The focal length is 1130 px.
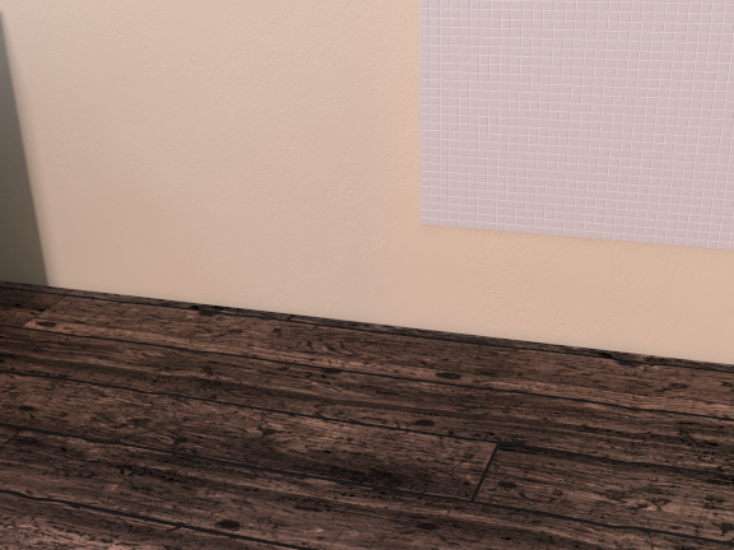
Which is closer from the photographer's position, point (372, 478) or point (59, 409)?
point (372, 478)

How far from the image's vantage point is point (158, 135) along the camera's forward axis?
2614 millimetres

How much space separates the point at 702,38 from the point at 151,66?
1185 millimetres

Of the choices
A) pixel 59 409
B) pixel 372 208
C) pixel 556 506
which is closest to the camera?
pixel 556 506

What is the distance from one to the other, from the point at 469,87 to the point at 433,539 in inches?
37.6

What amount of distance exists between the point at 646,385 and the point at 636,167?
1.46 feet

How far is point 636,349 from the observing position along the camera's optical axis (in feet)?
8.07

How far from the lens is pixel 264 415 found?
88.3 inches

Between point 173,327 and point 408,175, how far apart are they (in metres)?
0.67

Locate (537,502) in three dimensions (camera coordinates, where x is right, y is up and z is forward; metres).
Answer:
(0.29, -0.39, 1.94)

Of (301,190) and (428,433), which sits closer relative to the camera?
(428,433)

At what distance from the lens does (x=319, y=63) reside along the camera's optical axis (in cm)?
242

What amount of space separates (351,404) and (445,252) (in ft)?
1.43

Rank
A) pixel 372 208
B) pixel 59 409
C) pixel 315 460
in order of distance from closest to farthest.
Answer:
pixel 315 460 → pixel 59 409 → pixel 372 208

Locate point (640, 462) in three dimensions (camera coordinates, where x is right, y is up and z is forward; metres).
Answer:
(0.49, -0.34, 2.05)

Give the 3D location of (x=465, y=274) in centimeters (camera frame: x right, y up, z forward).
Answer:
(22, 0, 251)

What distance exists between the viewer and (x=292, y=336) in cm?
259

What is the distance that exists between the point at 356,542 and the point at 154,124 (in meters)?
1.19

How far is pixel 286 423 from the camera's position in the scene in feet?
7.25

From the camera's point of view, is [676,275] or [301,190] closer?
[676,275]

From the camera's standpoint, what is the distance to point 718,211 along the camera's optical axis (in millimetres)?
2269

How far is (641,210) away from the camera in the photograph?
2.32 m

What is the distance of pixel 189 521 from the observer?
1.91 metres
